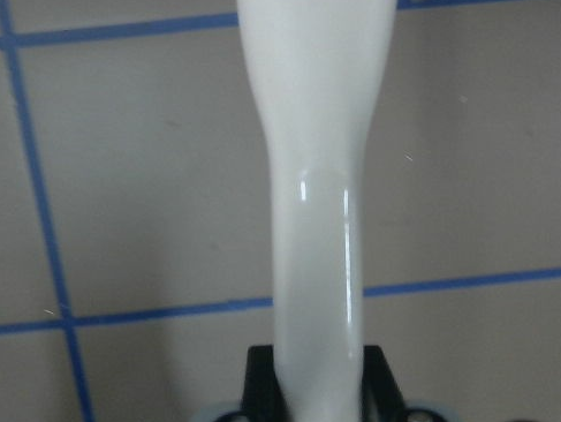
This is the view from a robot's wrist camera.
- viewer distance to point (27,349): 47.1 centimetres
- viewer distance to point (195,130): 41.0 centimetres
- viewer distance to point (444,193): 43.7 centimetres
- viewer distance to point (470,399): 51.0 centimetres
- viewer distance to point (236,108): 40.5 centimetres
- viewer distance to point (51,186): 42.0 centimetres
